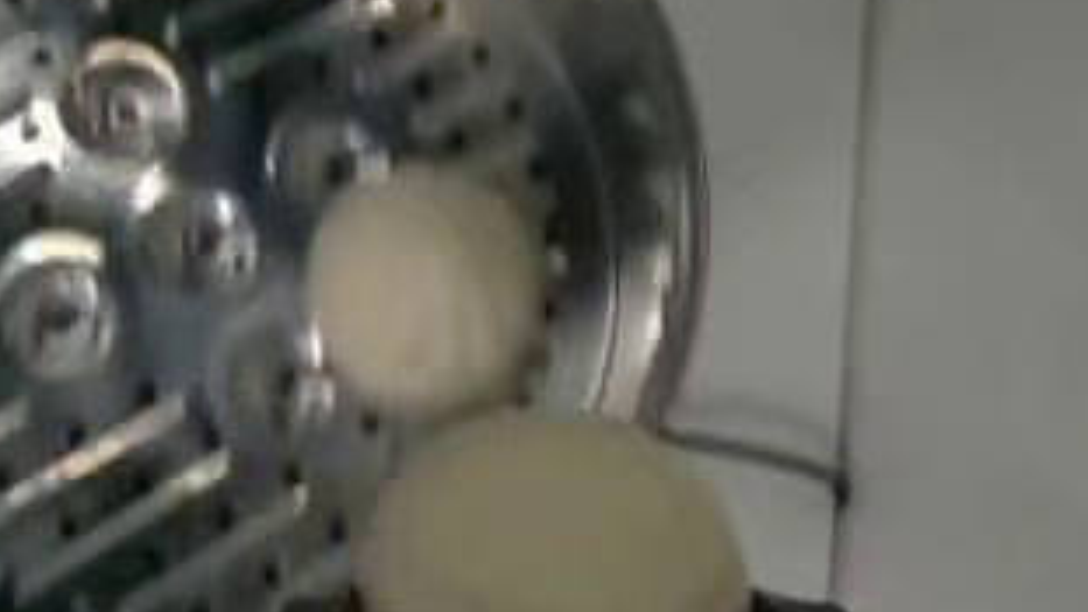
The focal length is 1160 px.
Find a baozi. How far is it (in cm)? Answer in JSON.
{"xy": [428, 292], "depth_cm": 35.1}
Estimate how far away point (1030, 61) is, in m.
0.651
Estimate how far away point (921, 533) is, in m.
0.572
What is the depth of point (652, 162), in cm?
34.8
